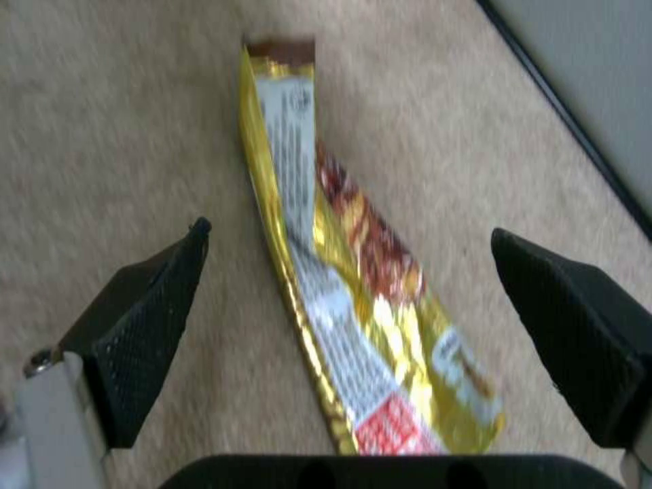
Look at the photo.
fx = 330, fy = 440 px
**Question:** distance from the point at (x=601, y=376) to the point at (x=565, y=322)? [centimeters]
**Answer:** 1.3

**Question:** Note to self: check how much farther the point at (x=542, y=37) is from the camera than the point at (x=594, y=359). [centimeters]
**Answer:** 34.1

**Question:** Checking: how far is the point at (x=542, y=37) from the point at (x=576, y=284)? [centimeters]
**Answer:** 44.5

